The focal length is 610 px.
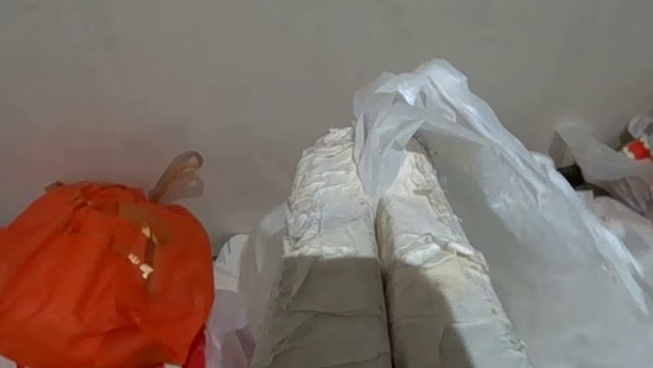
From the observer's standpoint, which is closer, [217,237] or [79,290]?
[79,290]

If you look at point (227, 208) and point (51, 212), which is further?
point (227, 208)

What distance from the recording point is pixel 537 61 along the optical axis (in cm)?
75.6

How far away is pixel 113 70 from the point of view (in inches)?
23.12

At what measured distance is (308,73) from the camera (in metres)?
0.66

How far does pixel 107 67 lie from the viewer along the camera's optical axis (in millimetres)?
582

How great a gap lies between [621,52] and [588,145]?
0.413 feet

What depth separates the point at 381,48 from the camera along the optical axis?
667mm

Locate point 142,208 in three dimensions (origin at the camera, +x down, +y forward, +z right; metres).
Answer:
(0.026, 0.612, -0.188)

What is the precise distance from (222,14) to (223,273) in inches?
13.51

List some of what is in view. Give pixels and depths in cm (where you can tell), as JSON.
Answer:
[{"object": "trash bag", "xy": [555, 238]}, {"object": "orange bag", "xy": [83, 274], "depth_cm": 54.5}]

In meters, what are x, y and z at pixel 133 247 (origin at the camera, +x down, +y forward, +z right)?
(0.062, 0.583, -0.187)

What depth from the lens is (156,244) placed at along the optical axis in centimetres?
60.1

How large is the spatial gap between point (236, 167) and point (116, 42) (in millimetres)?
222

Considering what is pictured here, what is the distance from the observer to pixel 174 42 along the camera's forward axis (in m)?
0.58

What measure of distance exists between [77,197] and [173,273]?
12.4cm

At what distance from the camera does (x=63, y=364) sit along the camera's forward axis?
534mm

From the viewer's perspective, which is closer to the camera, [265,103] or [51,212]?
[51,212]
